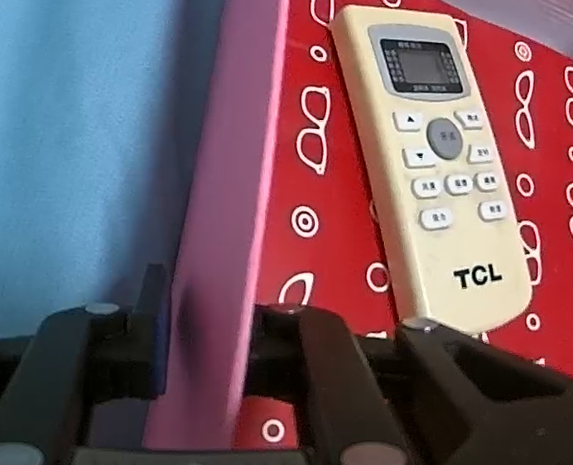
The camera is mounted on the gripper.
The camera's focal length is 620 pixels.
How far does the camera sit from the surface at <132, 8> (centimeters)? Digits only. 24.1
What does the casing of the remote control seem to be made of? Hard plastic
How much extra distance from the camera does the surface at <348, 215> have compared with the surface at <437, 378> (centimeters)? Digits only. 12.9
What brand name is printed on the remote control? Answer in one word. TCL
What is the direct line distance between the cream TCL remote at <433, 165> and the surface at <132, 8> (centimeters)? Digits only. 13.7
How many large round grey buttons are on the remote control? Just one
